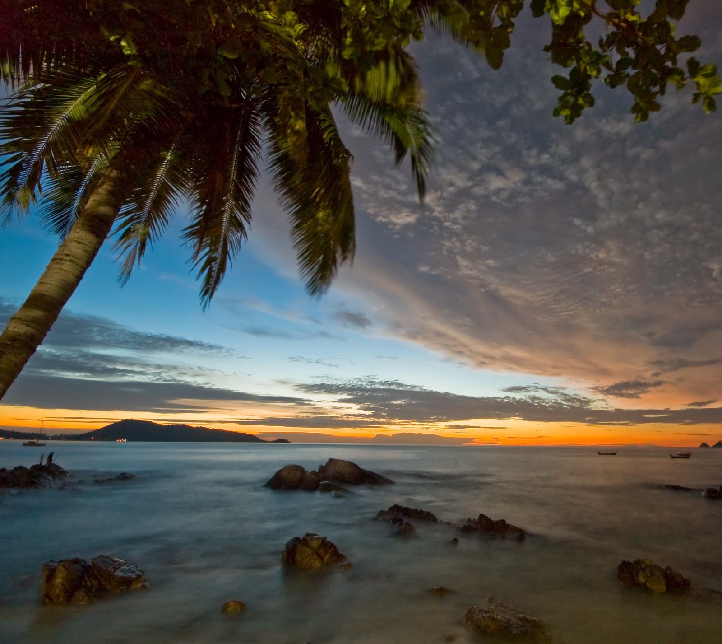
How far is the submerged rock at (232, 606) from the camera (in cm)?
636.7
